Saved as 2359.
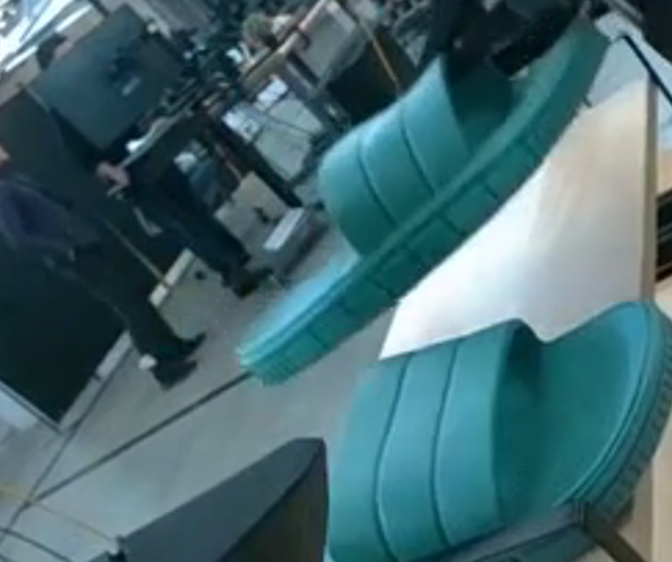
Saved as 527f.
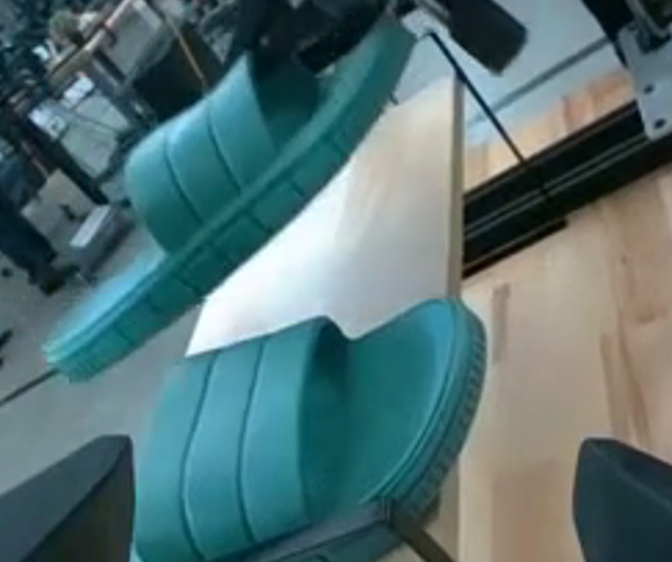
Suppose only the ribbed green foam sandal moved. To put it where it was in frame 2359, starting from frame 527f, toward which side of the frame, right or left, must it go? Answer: right
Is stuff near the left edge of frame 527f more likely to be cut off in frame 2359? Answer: no
